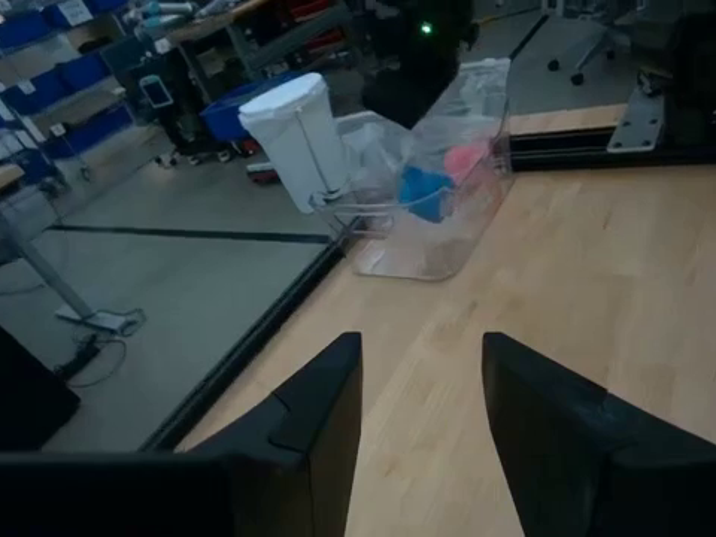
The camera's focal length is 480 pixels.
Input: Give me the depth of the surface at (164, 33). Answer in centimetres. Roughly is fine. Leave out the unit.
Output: 346
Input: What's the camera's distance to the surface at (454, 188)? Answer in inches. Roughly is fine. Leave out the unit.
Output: 22
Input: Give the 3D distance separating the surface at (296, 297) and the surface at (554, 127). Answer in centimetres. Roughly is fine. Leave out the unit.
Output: 45
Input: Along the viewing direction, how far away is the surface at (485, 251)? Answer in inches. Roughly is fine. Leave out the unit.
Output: 21
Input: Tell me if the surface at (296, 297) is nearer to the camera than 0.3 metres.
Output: no
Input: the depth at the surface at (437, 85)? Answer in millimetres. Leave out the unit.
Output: 467
